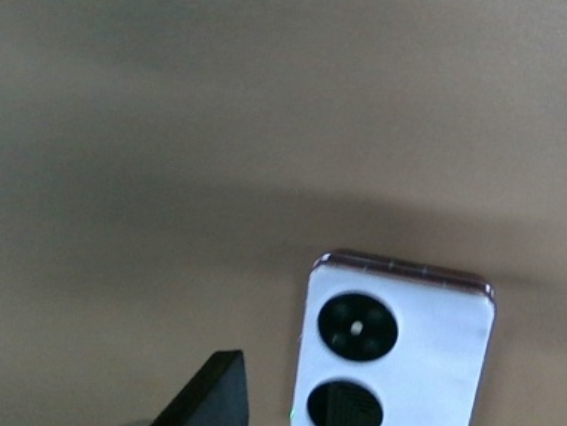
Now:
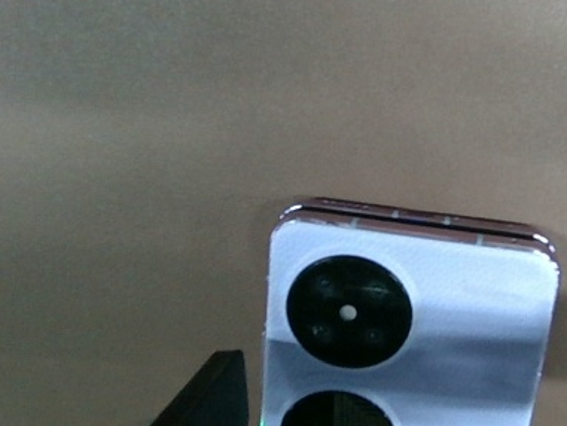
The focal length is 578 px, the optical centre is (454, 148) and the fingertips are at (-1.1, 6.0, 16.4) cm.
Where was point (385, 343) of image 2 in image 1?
[379, 348]
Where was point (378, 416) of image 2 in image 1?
[373, 395]
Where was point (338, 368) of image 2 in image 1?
[348, 363]
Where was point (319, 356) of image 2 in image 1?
[336, 355]
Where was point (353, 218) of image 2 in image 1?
[363, 266]
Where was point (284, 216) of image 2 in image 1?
[318, 262]
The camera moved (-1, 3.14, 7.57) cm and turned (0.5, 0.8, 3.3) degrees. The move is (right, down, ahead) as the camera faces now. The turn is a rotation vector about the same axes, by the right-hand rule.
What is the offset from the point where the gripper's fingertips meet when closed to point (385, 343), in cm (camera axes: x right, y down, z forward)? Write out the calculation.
Match in image 1: (379, 348)
Lens distortion: small
Without the rotation = (379, 348) rotated by (-0.5, -0.8, -3.3) degrees = (382, 358)
Disparity in y = 358 - 343 = 15 px
Pixels from centre = 358 - 148 = 210 px
Depth = (focal length * move down - pixels from centre * move ahead) / disparity = (578 * 3.14 - 210 * 7.57) / 15 = (1814.92 - 1589.7) / 15 = 225.22 / 15 = 15.0 cm
Right of the camera = (x - centre x) * depth / focal length = (385 - 454) * 15.0 / 578 = -1.8 cm
Down from the camera = (y - centre y) * depth / focal length = (343 - 148) * 15.0 / 578 = 5.1 cm
Offset = (right, down, depth) - fingertips = (-1.8, 5.1, 15.0) - (-1.1, 6.0, 16.4) = (-0.7, -0.9, -1.4) cm
Between the fingers? maybe
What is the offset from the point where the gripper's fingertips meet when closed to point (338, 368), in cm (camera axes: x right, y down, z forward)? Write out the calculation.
Match in image 1: (348, 363)
Lens distortion: small
Without the rotation = (348, 363) rotated by (-0.5, -0.8, -3.3) degrees = (352, 375)
Disparity in x = 352 - 338 = 14 px
Pixels from centre = 352 - 454 = -102 px
Depth = (focal length * move right - pixels from centre * move ahead) / disparity = (578 * (-1) - (-102) * 7.57) / 14 = (-578 - (-772.14)) / 14 = 194.14 / 14 = 13.9 cm
Right of the camera = (x - centre x) * depth / focal length = (338 - 454) * 13.9 / 578 = -2.8 cm
Down from the camera = (y - centre y) * depth / focal length = (368 - 148) * 13.9 / 578 = 5.3 cm
Offset = (right, down, depth) - fingertips = (-2.8, 5.3, 13.9) - (-1.1, 6.0, 16.4) = (-1.7, -0.7, -2.5) cm
Between the fingers? yes
